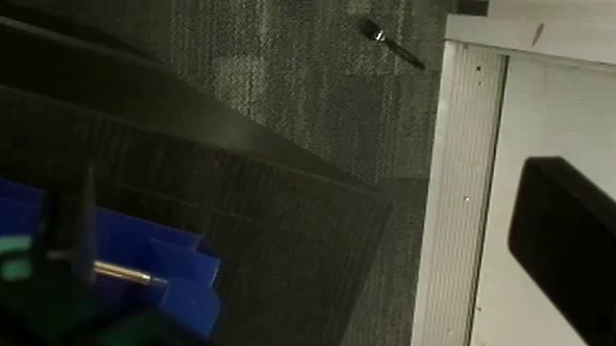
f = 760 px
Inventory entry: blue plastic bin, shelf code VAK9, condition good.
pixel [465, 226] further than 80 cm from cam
yes
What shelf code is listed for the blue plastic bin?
Shelf code VAK9
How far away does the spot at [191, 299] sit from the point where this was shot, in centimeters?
30
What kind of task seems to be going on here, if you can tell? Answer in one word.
Unclear
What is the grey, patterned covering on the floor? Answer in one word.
Carpet
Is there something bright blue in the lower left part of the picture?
Yes, there is a bright blue object there.
